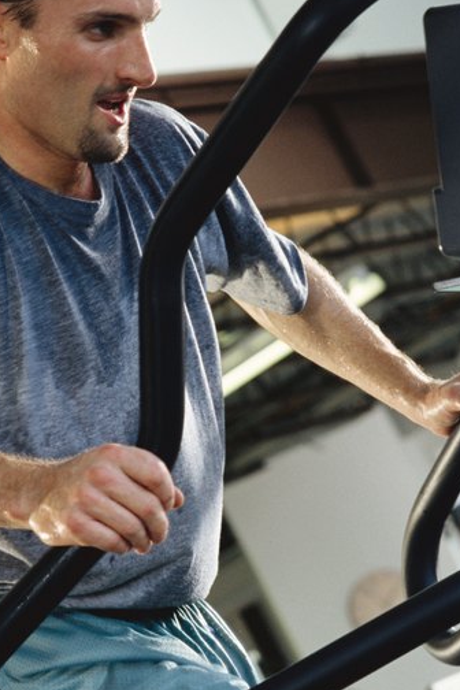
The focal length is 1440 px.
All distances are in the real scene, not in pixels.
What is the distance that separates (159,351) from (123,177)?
0.56m

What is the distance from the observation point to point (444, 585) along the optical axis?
1313 mm

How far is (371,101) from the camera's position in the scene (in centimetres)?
619

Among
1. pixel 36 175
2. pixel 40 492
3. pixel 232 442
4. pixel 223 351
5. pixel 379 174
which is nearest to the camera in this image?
pixel 40 492

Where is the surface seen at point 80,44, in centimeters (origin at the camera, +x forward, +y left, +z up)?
(162, 17, 33)

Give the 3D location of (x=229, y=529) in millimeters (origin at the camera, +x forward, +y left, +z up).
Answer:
(9819, 3, -1261)

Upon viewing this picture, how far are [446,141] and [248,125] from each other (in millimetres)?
178

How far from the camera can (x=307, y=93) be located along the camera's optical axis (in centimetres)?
559

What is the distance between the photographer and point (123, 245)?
173 cm

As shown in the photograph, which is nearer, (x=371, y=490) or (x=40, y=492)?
(x=40, y=492)

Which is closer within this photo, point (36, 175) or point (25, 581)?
point (25, 581)

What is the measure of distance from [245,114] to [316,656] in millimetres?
494

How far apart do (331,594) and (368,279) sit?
2.32 meters

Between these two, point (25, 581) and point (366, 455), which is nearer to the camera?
point (25, 581)

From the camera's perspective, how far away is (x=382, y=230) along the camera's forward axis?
880 cm

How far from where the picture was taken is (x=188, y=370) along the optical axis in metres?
1.69

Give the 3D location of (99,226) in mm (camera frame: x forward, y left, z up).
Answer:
(1712, 155, 140)

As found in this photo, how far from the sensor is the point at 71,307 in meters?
1.63

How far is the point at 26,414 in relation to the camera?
1.59m

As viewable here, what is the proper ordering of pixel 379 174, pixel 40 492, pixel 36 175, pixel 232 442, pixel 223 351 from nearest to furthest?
pixel 40 492 < pixel 36 175 < pixel 379 174 < pixel 223 351 < pixel 232 442

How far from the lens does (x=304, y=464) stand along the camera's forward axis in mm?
10081

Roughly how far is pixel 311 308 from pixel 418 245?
282 inches

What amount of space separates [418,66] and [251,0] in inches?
45.8
